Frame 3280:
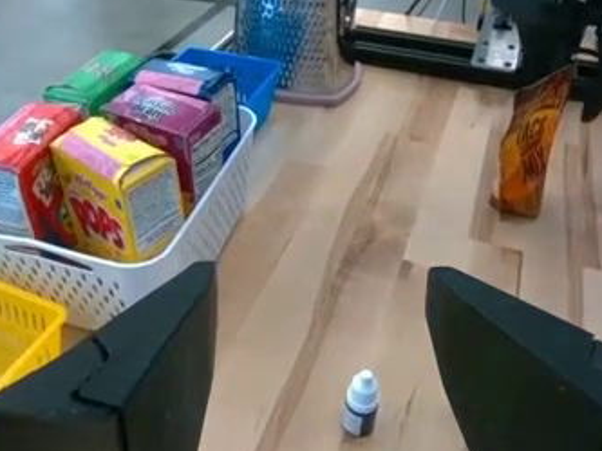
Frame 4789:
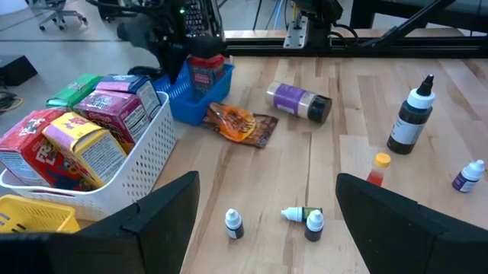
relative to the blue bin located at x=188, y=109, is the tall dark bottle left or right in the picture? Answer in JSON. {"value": "right"}
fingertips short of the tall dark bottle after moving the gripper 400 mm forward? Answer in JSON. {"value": false}
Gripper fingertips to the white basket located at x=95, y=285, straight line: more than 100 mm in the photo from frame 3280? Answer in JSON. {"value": true}
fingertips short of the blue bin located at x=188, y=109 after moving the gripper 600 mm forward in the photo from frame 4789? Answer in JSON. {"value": false}
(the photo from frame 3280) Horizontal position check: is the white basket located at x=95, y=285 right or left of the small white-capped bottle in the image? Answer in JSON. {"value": "left"}
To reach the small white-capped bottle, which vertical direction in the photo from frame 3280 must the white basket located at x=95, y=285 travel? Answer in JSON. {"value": "down"}
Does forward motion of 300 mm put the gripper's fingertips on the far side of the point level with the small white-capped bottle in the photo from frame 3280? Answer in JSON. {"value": true}
